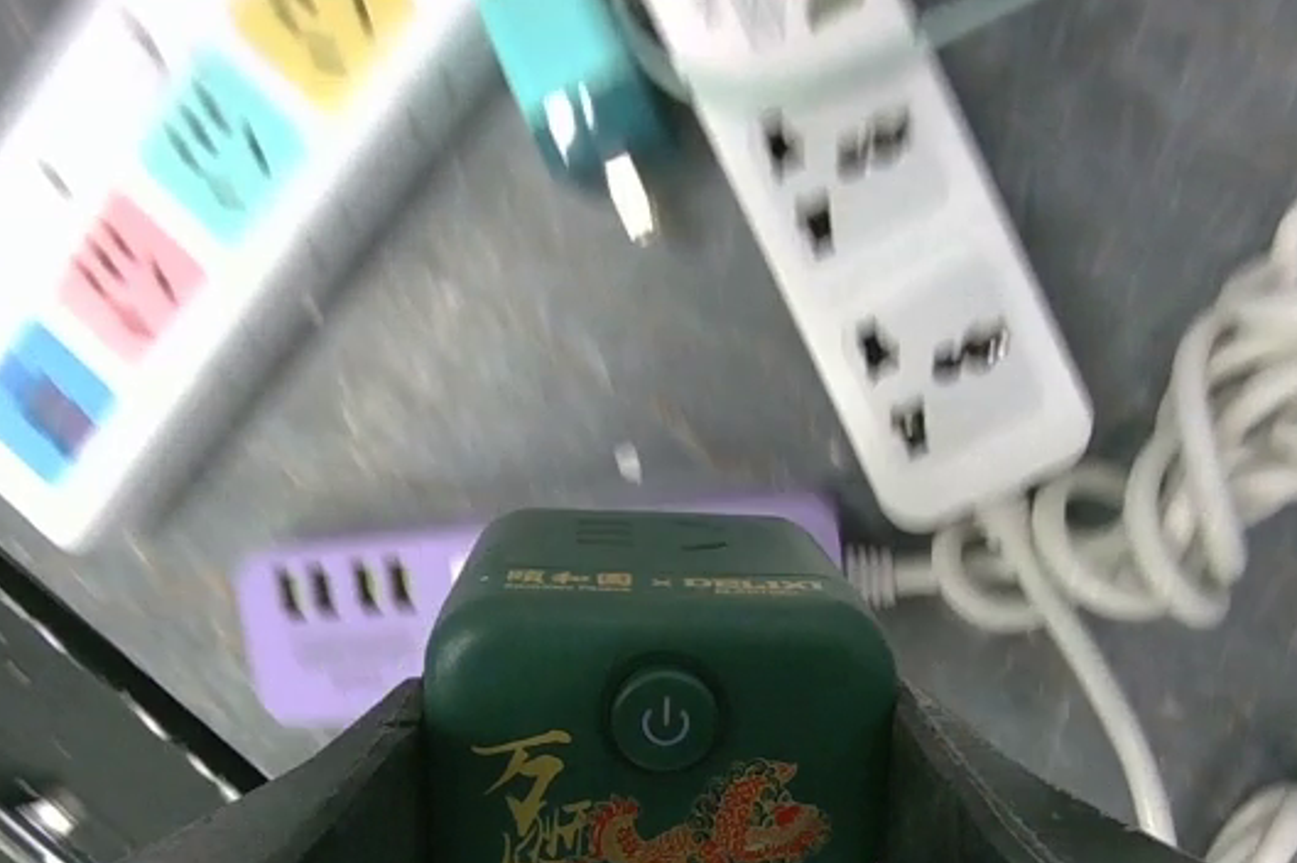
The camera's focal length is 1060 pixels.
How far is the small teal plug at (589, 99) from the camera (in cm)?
22.7
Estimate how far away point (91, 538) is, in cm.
29.1
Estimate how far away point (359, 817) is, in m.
0.097
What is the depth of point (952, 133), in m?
0.224
